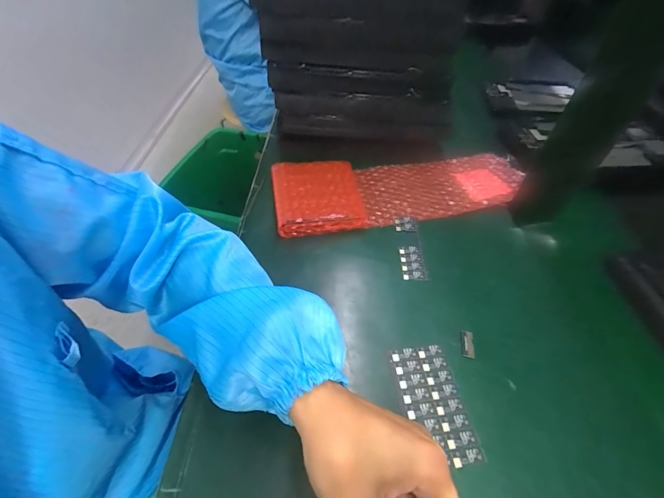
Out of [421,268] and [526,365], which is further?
[421,268]

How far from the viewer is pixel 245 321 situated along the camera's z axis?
0.221 metres

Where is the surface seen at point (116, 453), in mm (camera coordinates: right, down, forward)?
(-185, 176, 276)

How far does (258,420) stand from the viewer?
262 millimetres

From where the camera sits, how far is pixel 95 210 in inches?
8.97

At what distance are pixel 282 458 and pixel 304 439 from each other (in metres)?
0.078

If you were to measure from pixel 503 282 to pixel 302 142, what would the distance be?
0.328m

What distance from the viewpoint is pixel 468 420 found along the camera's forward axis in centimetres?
26.1

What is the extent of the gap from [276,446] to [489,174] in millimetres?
441

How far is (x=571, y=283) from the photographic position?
1.123ft

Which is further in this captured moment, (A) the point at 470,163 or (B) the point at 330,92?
(A) the point at 470,163

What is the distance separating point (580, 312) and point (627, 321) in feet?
0.132

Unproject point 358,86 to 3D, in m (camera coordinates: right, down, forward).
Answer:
(0.034, -0.214, 0.421)

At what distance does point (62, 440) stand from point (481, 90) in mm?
795

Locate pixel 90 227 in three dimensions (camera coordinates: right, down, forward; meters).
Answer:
(-0.169, -0.015, 0.224)

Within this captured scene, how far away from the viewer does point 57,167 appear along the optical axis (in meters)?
0.216

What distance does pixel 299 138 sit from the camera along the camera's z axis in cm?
47.6

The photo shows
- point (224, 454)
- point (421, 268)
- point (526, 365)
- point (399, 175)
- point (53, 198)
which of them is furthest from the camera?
point (399, 175)

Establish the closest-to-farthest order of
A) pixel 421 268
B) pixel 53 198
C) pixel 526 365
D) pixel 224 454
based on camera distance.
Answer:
pixel 53 198, pixel 224 454, pixel 526 365, pixel 421 268

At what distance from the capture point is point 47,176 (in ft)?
0.685

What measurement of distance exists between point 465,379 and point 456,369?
1.0 cm

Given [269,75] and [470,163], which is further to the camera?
[470,163]

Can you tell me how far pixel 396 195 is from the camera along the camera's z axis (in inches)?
17.34
